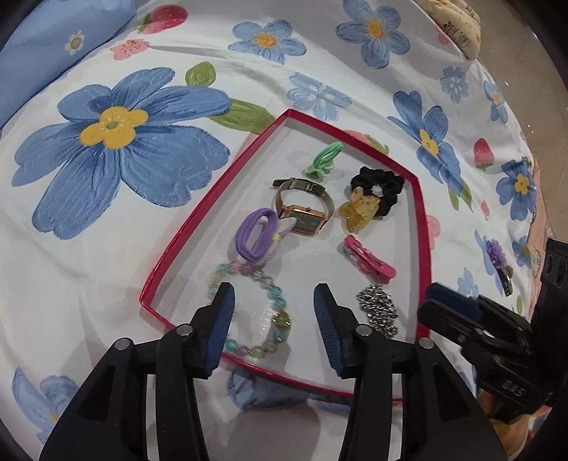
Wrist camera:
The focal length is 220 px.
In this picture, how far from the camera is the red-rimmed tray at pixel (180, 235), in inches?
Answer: About 5.3 in.
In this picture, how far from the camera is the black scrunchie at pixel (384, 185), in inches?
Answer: About 9.3 in.
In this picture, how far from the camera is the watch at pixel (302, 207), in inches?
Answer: About 7.0 in.
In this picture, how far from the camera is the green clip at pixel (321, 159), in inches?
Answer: About 8.9 in.
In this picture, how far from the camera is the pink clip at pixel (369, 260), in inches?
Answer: About 7.2 in.
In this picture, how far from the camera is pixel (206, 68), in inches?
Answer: About 10.3 in.
